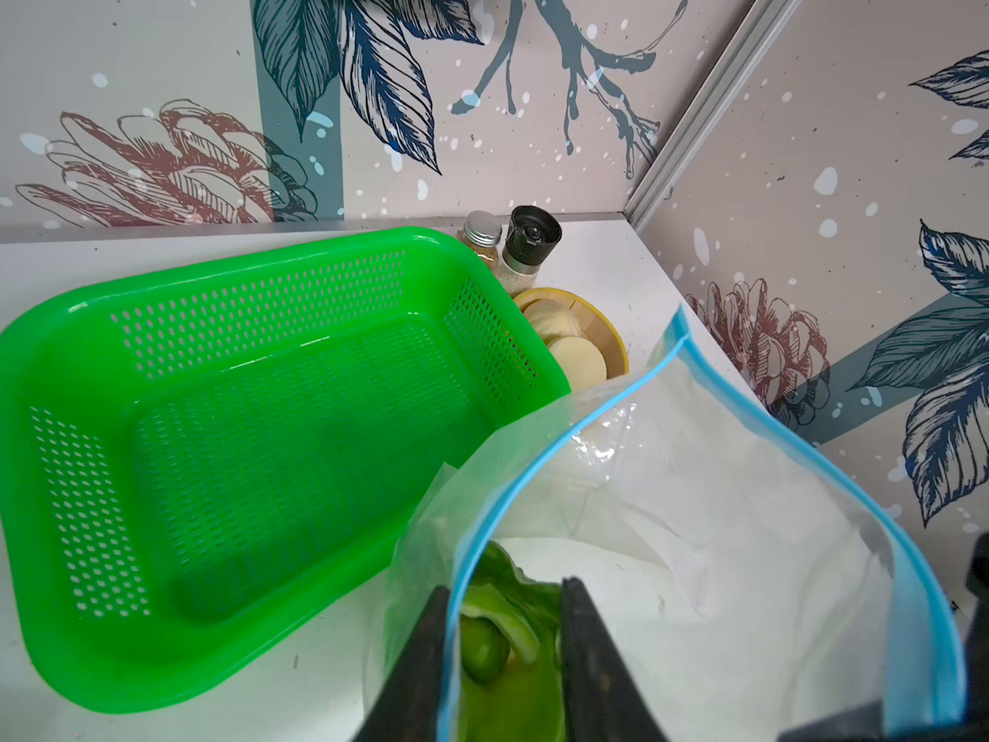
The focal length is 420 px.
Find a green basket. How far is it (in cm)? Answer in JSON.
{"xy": [227, 415], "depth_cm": 37.3}
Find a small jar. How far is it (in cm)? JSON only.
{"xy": [483, 227], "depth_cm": 46.0}
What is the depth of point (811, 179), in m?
0.610
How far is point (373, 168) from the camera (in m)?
0.562
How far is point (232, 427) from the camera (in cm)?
36.8
